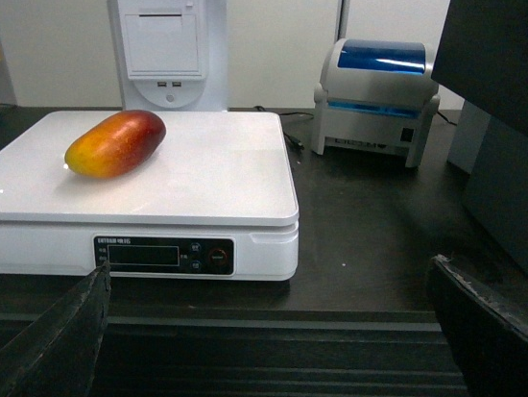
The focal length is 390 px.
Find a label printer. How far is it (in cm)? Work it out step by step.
Pixel: (376, 95)
Edges: (314, 90), (438, 108)
Size in the image = √((438 - 314)² + (108 - 90)²) = 125 px
True size ≈ 18.5 cm
Depth = focal length · true size / size in the image = 390 · 18.5 / 125 = 57.7 cm
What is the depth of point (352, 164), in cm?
63.4
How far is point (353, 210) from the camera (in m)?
0.521
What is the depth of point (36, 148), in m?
0.481
